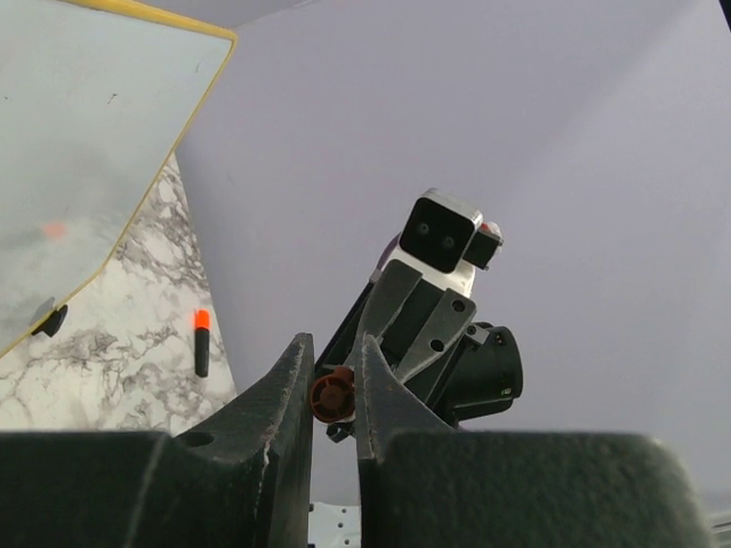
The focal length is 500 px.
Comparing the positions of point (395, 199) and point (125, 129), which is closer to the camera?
point (125, 129)

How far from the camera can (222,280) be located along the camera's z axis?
2.896ft

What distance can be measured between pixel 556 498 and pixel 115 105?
0.971 ft

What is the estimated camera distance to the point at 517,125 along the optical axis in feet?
2.719

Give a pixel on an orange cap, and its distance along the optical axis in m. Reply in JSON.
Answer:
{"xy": [202, 320], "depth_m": 0.765}

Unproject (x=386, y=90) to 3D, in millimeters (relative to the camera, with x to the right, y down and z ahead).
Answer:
(36, -319, 863)

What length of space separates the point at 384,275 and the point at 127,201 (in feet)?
0.893

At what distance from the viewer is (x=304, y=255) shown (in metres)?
0.869

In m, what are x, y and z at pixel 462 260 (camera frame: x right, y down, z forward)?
(0.062, -0.008, 0.320)

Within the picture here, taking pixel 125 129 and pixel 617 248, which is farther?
pixel 617 248

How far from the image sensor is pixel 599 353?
0.793 metres

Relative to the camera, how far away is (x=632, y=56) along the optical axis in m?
0.807

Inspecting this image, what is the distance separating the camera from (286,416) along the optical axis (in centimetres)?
8.3

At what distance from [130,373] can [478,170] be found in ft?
1.992

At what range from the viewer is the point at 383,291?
28.3 centimetres

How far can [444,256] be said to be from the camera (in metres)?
0.320

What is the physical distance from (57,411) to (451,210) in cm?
38.8

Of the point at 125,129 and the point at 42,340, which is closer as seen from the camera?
the point at 125,129
